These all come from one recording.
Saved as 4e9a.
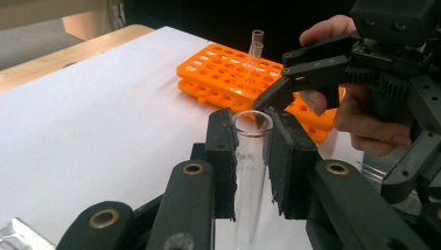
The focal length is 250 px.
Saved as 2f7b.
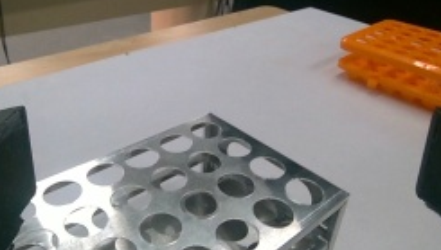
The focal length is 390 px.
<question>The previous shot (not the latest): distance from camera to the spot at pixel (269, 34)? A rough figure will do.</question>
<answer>109cm</answer>
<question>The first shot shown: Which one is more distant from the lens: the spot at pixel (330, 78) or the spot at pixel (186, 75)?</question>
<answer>the spot at pixel (186, 75)</answer>
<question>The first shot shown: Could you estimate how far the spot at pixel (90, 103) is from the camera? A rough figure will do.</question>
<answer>37cm</answer>
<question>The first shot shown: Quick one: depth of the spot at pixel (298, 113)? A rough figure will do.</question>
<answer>33cm</answer>
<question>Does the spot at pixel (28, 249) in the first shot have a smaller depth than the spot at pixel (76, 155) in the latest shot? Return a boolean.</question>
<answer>true</answer>
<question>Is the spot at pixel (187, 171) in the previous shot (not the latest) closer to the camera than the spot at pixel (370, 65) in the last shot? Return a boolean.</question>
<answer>true</answer>
